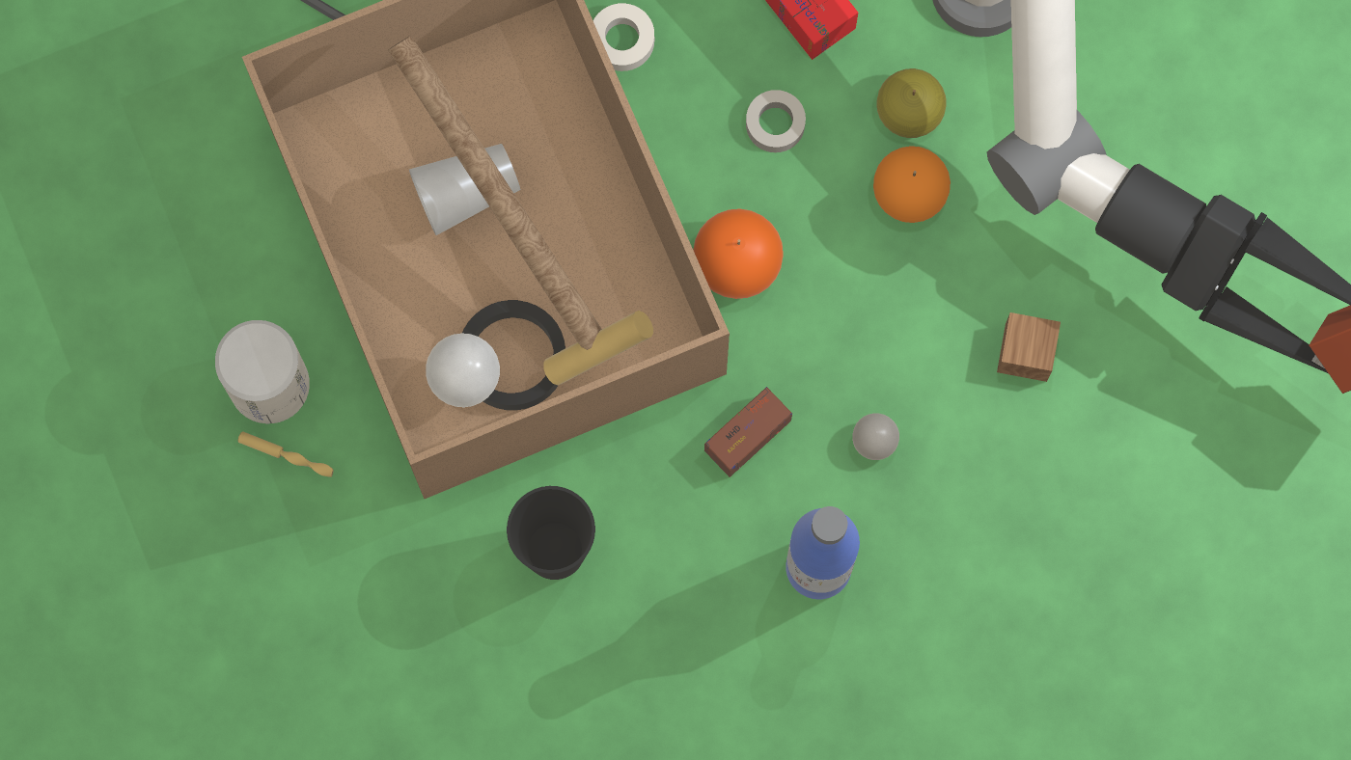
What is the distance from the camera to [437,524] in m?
3.205

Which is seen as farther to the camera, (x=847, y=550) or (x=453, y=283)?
(x=453, y=283)

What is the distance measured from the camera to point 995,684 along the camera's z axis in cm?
317.4

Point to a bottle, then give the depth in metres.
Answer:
(822, 553), 3.022 metres

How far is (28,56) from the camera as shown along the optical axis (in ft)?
10.818

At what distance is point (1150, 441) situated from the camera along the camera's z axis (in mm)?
3221

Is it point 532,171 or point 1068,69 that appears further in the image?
point 532,171

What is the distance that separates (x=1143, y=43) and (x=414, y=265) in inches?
28.10

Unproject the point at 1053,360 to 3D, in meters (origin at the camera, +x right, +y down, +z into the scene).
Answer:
(0.343, -0.018, 3.189)

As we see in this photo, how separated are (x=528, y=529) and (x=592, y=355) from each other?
0.168m

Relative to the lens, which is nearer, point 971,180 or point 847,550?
point 847,550

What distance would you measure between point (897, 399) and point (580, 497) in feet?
1.078

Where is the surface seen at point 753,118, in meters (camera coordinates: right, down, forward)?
(0.072, -0.243, 3.266)

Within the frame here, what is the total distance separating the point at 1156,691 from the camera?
3.173 metres

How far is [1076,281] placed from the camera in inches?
128.07

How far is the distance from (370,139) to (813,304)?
44.2 cm

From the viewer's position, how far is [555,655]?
3180 millimetres

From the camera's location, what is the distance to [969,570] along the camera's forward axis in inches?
125.84
